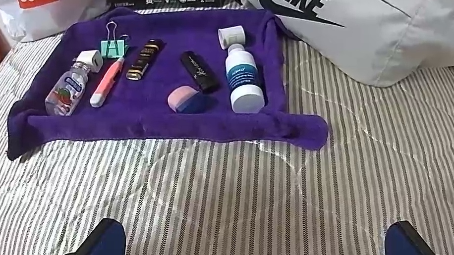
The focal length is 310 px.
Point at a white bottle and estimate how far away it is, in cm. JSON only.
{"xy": [248, 98], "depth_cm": 31.8}
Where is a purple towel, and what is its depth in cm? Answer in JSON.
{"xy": [32, 127], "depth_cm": 30.3}
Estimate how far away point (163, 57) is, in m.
0.406
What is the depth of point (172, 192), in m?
0.290
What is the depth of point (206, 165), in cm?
30.9
